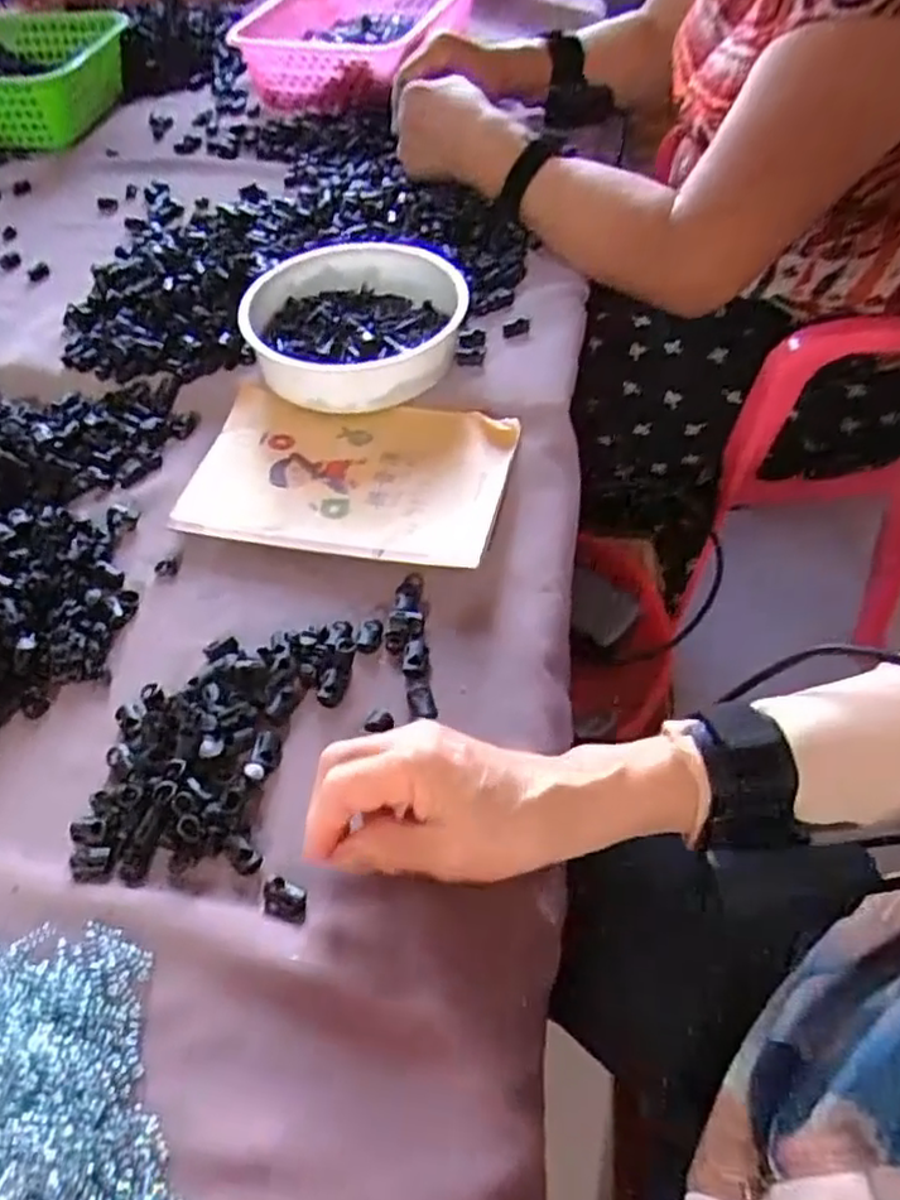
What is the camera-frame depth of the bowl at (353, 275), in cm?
59.7
